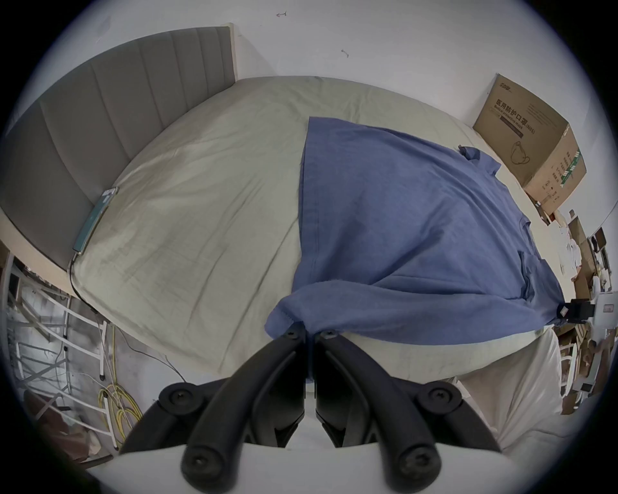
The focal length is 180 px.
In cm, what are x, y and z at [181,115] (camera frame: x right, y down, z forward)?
(-44.4, -45.9, 42.2)

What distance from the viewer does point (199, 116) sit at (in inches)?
15.34

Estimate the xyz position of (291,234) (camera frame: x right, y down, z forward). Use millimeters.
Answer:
(-20, -15, 203)

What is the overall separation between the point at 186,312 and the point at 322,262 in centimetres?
15.1

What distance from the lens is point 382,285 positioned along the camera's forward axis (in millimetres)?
180

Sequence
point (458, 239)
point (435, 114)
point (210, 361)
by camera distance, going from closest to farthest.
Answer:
point (210, 361), point (458, 239), point (435, 114)

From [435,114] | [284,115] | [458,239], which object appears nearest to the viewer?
[458,239]

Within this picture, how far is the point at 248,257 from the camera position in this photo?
0.612 ft

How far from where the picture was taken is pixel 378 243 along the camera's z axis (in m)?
0.203

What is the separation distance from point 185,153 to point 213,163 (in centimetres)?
10.3

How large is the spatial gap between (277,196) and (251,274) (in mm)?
110

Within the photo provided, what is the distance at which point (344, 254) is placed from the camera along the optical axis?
0.193 metres

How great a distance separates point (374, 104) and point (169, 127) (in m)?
0.675

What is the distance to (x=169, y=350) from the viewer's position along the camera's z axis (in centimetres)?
12.9

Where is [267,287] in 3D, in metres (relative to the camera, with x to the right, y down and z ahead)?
(-0.040, 0.038, 0.171)

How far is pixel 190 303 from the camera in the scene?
15.7 centimetres

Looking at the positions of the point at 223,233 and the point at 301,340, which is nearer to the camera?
the point at 301,340

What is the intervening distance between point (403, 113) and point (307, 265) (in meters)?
0.659

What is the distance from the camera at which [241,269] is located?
18.0cm

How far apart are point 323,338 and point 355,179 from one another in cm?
23.3

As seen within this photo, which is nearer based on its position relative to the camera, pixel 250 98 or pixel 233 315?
pixel 233 315

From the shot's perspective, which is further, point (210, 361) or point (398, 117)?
point (398, 117)

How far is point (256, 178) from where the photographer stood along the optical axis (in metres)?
0.247
